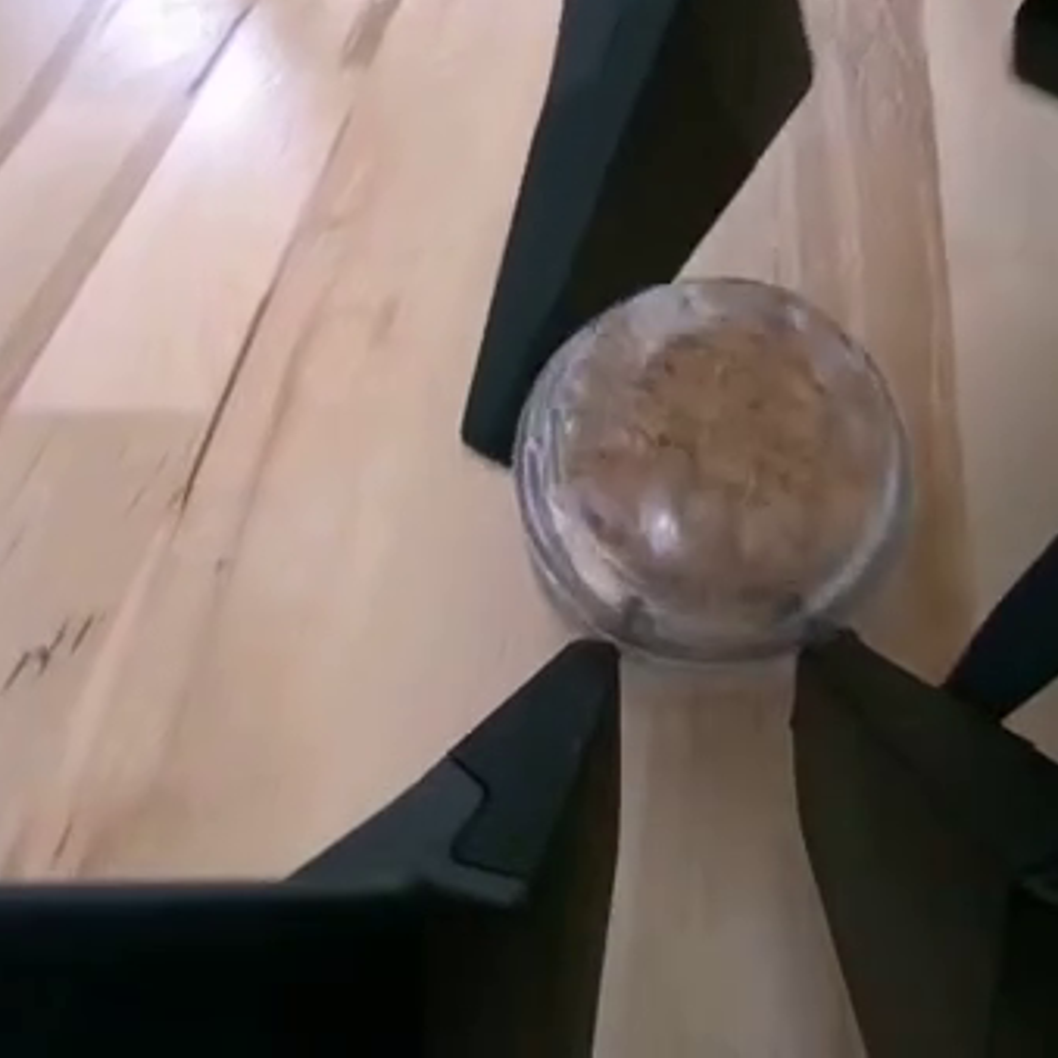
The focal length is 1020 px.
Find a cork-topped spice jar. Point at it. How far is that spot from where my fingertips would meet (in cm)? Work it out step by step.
Where the fingertips would meet: at (710, 673), depth ≈ 10.9 cm
Cork-topped spice jar: at (716, 494), depth ≈ 8.6 cm
Ahead = object depth − fingertip depth = 8.6 − 10.9 = -2.3 cm
Right of the fingertips ≈ -0.2 cm
Down from the fingertips ≈ -1.9 cm
Distance = √(ahead² + right² + down²) = √((-2.3)² + (-0.2)² + (-1.9)²) = 3.0 cm
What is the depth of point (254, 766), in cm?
14.7
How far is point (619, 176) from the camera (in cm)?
10.5
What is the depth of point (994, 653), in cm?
8.8
